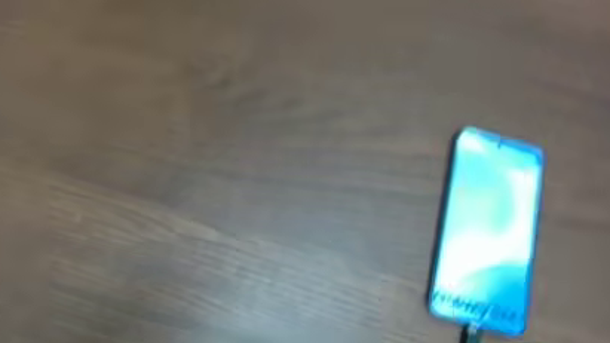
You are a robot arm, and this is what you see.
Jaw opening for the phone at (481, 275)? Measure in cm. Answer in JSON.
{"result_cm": 7.6}

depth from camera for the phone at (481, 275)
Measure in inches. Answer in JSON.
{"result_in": 14.5}

